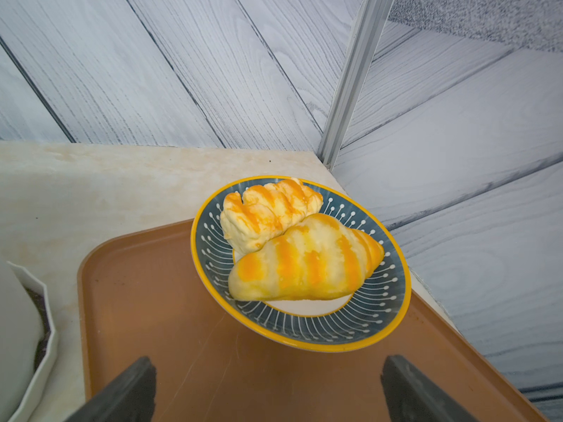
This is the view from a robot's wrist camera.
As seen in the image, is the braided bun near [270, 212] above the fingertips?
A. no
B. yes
B.
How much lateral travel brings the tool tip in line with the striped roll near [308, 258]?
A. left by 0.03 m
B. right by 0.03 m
B.
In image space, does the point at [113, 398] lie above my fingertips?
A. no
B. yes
A.
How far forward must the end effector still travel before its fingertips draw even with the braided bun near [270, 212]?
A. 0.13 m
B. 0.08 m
A.
